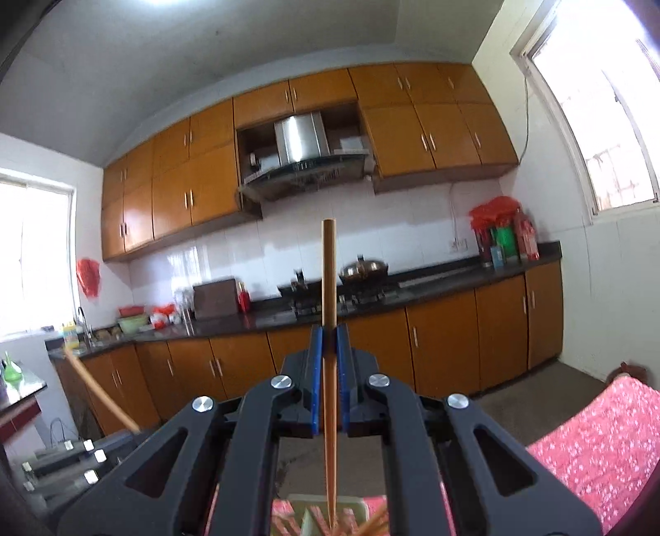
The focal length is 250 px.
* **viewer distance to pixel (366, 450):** 3.6 ft
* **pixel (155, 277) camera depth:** 6.7 ft
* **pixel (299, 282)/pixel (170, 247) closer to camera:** Pixel (299, 282)
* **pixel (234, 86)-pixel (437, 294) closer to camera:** Pixel (437, 294)
